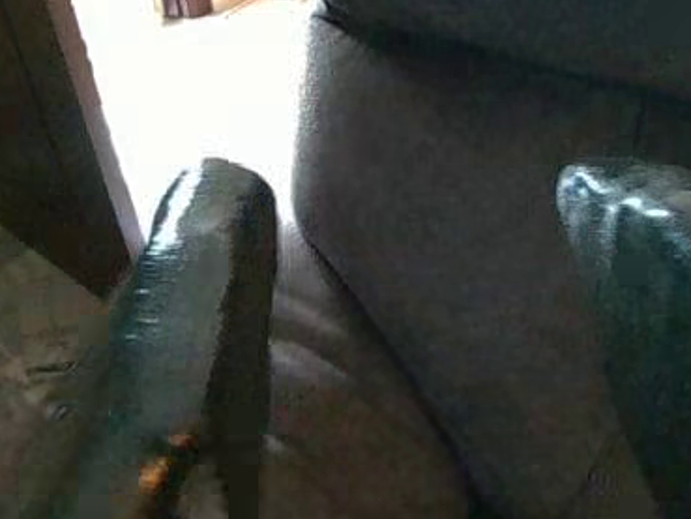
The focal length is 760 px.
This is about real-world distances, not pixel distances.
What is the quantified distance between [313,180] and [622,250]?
488 millimetres

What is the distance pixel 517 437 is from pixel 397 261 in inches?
5.36

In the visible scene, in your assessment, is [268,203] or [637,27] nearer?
[268,203]

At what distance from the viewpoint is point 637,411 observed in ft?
0.26

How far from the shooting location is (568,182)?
0.311 ft

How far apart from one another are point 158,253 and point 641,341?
49mm

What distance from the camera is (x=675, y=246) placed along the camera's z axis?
2.81 inches

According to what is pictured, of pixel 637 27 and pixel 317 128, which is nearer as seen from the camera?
pixel 637 27

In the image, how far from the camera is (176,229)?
77 mm

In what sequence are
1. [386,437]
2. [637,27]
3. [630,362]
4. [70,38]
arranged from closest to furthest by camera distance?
[630,362]
[637,27]
[386,437]
[70,38]

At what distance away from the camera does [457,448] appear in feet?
1.73

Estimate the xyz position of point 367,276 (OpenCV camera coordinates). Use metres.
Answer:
(0.015, 0.010, 0.538)

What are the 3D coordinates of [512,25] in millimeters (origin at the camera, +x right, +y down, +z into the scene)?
(96, -136, 423)

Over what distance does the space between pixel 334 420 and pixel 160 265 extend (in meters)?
0.45

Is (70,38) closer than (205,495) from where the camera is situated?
No

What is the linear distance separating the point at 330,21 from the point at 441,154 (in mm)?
138

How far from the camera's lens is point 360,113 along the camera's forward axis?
0.52m

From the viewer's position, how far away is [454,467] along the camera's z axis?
21.17 inches

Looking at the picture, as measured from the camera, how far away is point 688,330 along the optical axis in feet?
0.22

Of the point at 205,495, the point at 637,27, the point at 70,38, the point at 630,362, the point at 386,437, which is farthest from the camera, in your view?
the point at 70,38

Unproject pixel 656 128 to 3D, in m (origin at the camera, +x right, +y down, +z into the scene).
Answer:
(0.171, -0.073, 0.407)

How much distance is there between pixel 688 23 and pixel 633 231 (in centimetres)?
33.7

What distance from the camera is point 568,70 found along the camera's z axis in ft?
1.38
